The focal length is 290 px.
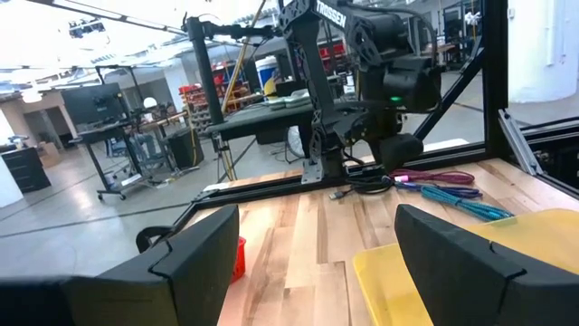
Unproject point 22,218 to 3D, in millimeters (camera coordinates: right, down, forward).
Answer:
(-3578, 702, 3842)

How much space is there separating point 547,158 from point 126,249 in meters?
2.703

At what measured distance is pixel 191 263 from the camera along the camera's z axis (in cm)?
6.6

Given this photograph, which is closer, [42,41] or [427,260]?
[427,260]

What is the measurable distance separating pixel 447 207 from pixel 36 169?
5.891 metres

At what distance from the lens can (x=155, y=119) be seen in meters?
3.933

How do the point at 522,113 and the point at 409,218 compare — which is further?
the point at 522,113

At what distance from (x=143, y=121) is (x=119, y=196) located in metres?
0.998

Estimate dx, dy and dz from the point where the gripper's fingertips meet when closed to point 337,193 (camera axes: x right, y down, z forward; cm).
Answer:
(9.0, 4.1, 53.2)

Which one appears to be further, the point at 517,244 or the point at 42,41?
the point at 42,41

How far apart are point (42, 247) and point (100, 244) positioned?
76.4 centimetres

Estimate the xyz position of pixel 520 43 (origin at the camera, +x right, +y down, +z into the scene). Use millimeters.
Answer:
(2661, -1427, 3372)

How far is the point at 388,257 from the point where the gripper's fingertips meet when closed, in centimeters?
28.0

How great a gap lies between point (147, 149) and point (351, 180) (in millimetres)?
3769

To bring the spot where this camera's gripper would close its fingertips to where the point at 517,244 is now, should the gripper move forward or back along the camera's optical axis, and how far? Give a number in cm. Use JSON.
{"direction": "forward", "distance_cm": 24.5}

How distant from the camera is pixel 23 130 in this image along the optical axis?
4617 millimetres

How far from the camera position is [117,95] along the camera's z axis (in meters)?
3.530

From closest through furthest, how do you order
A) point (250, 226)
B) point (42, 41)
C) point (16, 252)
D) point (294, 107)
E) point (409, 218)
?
point (409, 218) → point (250, 226) → point (294, 107) → point (16, 252) → point (42, 41)

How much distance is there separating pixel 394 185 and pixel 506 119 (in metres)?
0.268

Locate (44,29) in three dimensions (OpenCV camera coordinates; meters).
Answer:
(-3.513, -1.934, 4.120)

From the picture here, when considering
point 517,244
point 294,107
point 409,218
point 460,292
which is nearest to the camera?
point 460,292

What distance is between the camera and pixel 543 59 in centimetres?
336.1

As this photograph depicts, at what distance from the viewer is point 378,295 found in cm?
35.7

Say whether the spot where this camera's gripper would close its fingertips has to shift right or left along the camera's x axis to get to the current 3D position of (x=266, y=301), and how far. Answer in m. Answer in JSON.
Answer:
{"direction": "left", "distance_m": 0.045}

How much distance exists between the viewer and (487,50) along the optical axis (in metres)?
0.574

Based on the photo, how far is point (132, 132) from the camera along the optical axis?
3.648 meters

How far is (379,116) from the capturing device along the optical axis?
503 millimetres
